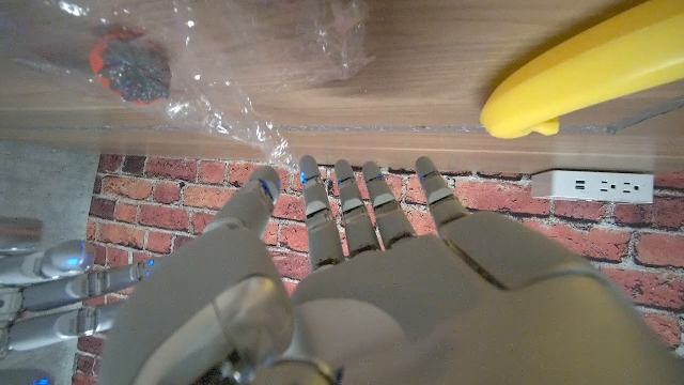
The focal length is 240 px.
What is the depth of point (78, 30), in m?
0.15
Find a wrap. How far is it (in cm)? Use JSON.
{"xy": [251, 74], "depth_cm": 19.9}
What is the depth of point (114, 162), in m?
0.78
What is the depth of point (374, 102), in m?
0.23
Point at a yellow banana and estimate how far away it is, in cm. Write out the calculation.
Location: (578, 70)
Opposite edges: (572, 37), (599, 102)
Span in the image = √((599 − 572)² + (102 − 37)²) = 70 px
True span ≈ 3.6 cm
Depth = focal length × true span / span in the image = 240 × 3.6 / 70 = 12.3 cm
